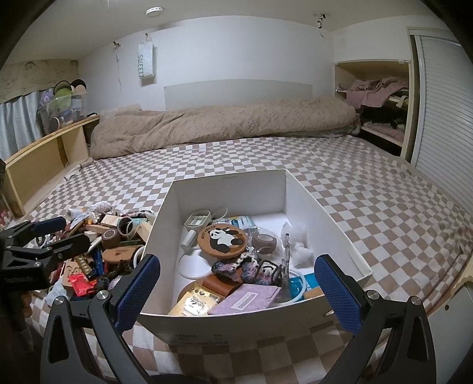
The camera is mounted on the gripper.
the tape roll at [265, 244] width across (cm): 4.6
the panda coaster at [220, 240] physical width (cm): 9.1
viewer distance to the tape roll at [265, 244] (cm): 31.6
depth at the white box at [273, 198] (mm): 434
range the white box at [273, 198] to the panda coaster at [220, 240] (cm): 17.3
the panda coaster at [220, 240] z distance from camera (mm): 337
